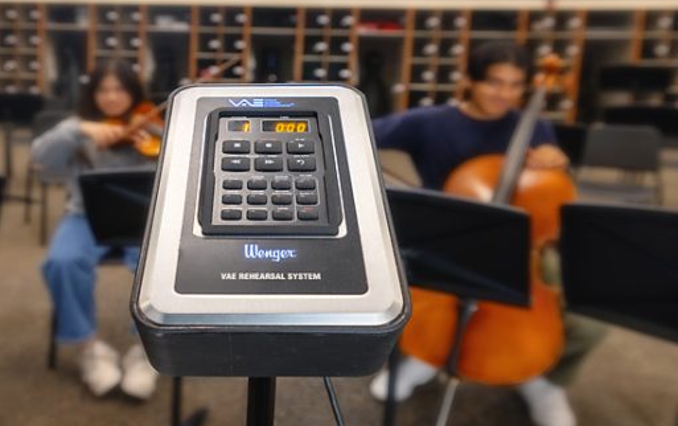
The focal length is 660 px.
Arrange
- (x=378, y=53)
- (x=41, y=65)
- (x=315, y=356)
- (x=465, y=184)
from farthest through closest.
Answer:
(x=41, y=65), (x=378, y=53), (x=465, y=184), (x=315, y=356)

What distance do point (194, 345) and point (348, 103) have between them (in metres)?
0.21

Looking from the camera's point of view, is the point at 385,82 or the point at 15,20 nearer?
the point at 385,82

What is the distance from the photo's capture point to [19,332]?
8.77 feet

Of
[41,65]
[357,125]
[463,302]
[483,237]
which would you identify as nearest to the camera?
[357,125]

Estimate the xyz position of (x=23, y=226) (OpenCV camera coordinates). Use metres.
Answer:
(-1.84, 0.08, 4.20)

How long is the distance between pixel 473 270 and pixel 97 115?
5.56ft

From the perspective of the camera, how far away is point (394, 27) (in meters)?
6.34

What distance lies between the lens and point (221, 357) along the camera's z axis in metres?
0.39

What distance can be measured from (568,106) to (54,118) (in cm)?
497

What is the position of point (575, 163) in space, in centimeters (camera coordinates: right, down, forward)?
(113, -24, 300)

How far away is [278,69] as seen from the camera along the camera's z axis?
901mm

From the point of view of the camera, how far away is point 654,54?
21.8 feet

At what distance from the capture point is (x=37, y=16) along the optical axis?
23.3ft

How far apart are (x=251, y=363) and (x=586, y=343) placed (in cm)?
177

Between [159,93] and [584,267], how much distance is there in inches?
34.0

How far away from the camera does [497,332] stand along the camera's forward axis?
61.3 inches

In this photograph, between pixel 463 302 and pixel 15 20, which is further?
pixel 15 20

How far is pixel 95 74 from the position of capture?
242 cm

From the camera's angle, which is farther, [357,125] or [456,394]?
[456,394]

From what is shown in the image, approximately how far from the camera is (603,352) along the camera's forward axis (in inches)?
95.6

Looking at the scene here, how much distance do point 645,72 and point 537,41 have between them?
2130 millimetres

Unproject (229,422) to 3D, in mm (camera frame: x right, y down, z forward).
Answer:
(-302, 601, 1950)
